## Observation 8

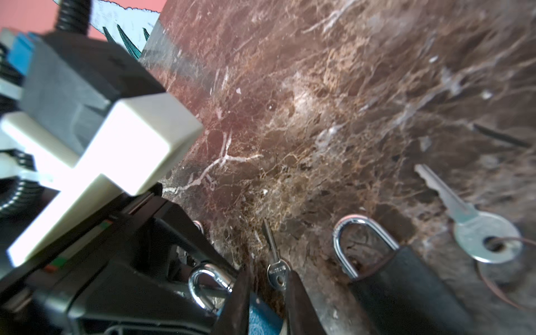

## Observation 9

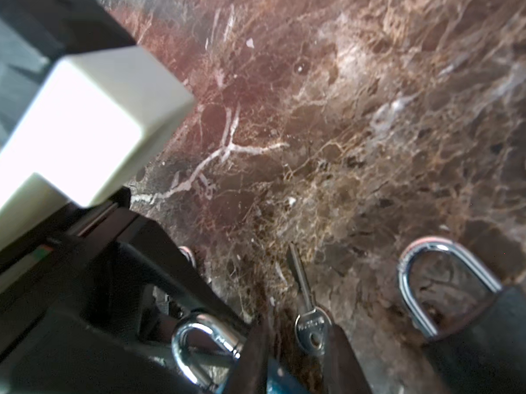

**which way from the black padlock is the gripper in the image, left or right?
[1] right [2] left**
2

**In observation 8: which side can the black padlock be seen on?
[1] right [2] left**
1

